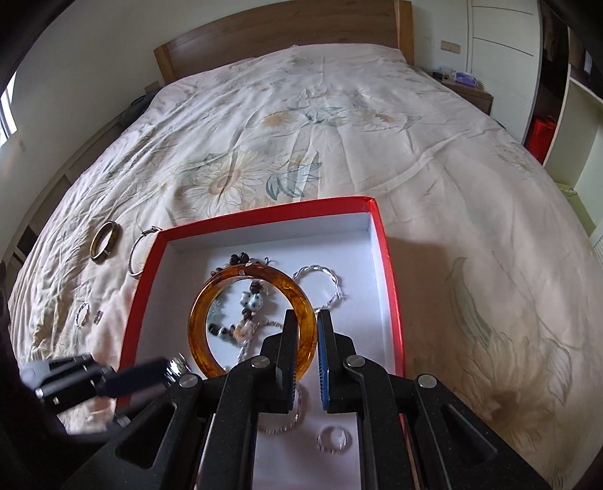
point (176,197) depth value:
27.3 cm
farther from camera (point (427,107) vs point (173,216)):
point (427,107)
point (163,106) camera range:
89.4 cm
